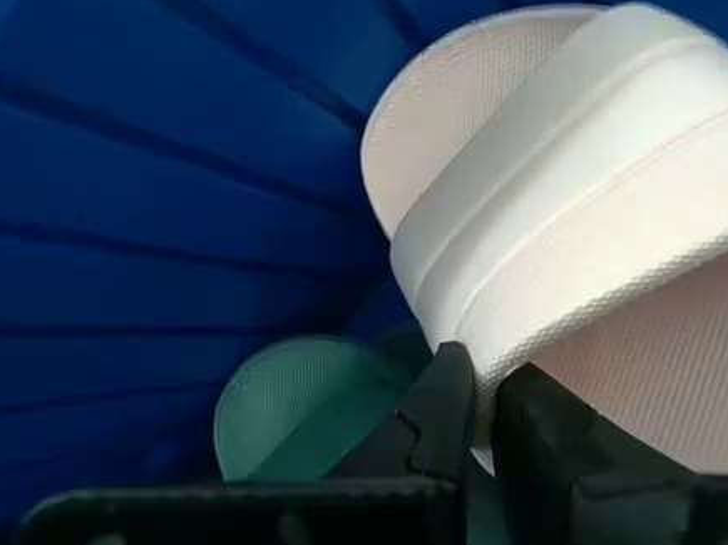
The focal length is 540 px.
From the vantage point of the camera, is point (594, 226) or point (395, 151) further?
point (395, 151)

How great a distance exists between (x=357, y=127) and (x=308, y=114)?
2.2 centimetres

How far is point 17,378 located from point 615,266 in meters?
0.166

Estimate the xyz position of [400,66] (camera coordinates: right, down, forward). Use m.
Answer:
(0.012, -0.066, 0.172)

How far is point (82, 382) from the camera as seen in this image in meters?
0.186

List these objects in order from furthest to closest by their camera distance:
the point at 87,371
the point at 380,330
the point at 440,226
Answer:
the point at 380,330
the point at 87,371
the point at 440,226

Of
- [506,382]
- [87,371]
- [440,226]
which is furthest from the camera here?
[87,371]

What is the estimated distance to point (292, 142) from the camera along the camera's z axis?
0.167m

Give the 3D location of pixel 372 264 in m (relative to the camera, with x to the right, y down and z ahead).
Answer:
(0.005, -0.003, 0.251)

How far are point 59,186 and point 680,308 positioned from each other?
6.08 inches

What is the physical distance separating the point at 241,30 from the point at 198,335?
0.115m

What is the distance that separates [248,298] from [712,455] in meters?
0.160

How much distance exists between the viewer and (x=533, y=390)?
8.0 cm

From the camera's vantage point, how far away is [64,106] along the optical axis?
0.395 ft

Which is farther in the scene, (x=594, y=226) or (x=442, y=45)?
(x=442, y=45)

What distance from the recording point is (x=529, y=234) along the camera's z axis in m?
0.102

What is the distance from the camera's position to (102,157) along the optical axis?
13.4 centimetres

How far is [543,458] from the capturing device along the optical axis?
0.209ft

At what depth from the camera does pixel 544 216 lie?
10.1 cm

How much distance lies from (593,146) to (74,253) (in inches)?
5.08

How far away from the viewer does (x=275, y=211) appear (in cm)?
18.5

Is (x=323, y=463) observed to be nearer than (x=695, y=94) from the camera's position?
No

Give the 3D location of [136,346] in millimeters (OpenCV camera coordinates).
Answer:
(-75, 25, 190)
